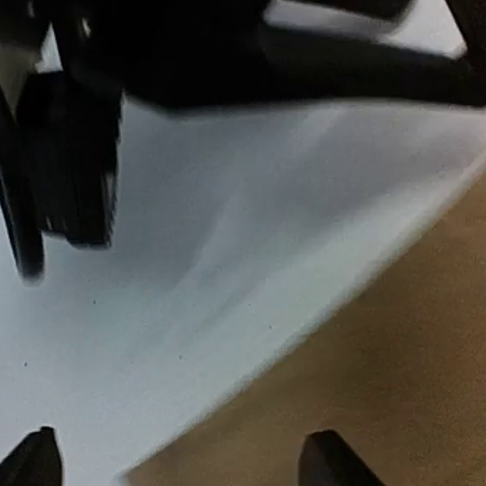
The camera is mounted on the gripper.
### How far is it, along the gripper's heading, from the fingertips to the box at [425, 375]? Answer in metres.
It's 0.042 m.

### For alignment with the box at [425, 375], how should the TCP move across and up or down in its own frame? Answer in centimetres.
Move 8.0 cm right and 2.2 cm down.

